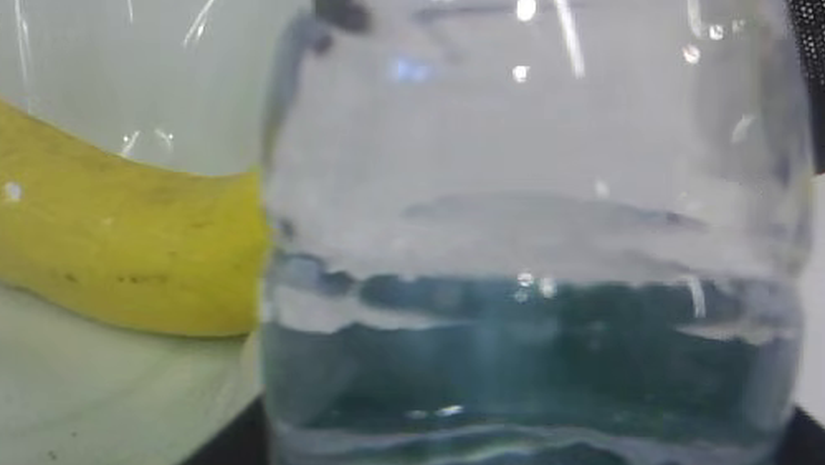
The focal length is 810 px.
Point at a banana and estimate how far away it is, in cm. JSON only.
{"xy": [138, 247], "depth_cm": 19.1}
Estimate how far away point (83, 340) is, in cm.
20.5
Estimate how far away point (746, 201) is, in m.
0.285
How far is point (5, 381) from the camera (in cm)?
19.3
